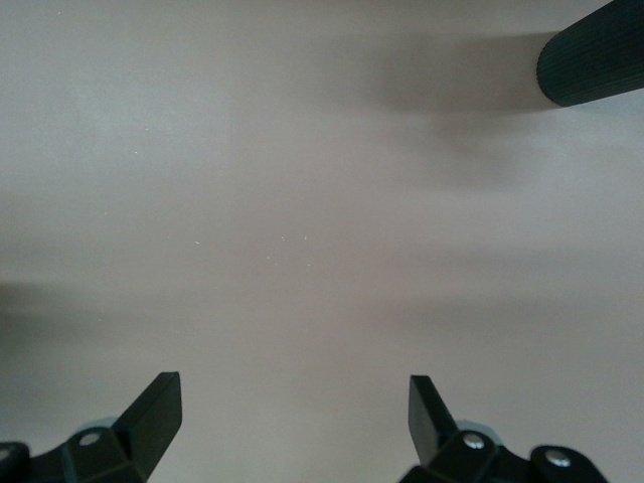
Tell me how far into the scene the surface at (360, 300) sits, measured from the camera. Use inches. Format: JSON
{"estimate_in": 22.3}
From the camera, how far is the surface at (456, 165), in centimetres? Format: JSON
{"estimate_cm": 53.0}
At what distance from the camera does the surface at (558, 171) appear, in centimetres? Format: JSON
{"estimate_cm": 53.3}
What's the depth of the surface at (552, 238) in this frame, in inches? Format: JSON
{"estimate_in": 21.7}
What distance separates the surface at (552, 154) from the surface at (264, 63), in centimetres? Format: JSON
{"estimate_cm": 40.7}
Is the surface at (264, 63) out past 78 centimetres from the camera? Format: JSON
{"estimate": false}
